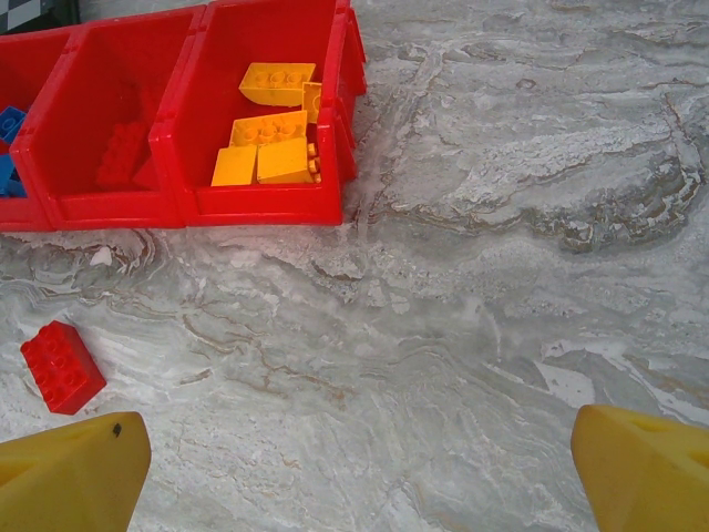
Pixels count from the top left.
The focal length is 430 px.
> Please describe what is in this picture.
A gripper's two yellow fingers reach in over a grey, marble-patterned surface. Red open bins in a row hold toy bricks sorted into blue, red and yellow. One more red brick lies outside the bins, on the left.
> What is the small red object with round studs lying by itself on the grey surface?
A toy building brick.
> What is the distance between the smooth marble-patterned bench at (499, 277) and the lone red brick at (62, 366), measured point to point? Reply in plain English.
Roughly 30.7 cm.
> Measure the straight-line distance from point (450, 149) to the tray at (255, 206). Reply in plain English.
That's roughly 15.3 cm.
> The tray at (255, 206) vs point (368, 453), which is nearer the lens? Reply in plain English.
Going with point (368, 453).
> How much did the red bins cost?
Can't tell from the photo.
